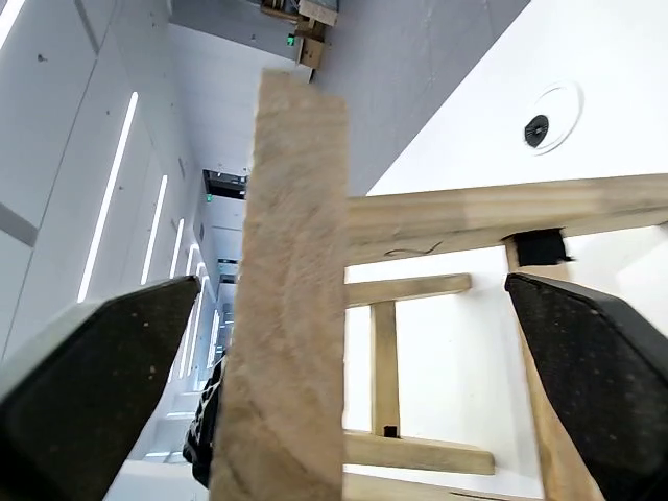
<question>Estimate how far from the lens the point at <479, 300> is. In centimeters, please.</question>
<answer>approximately 33.8 cm</answer>
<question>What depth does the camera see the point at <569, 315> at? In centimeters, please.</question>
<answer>approximately 7.2 cm</answer>
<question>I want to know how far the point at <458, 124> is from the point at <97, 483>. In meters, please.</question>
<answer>approximately 0.453 m</answer>
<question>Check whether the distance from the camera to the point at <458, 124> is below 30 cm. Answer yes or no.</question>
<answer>no</answer>
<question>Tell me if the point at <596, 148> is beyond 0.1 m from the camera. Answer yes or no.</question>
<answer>yes</answer>
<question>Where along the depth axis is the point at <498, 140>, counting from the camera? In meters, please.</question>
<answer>approximately 0.336 m</answer>
